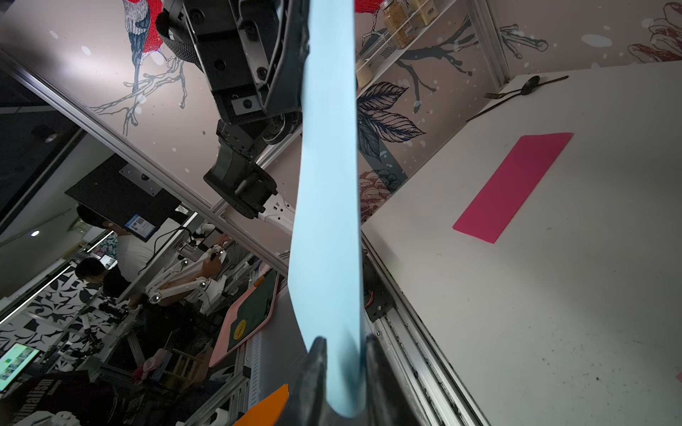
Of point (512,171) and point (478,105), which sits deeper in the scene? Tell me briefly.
Point (478,105), by depth.
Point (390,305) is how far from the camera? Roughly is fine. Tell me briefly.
About 552 mm from the camera.
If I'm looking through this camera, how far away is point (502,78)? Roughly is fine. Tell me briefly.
I'd estimate 841 mm.
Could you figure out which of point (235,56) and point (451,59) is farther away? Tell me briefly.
point (451,59)
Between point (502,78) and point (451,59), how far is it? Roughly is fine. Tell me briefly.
About 205 mm apart.
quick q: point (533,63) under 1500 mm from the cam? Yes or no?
Yes
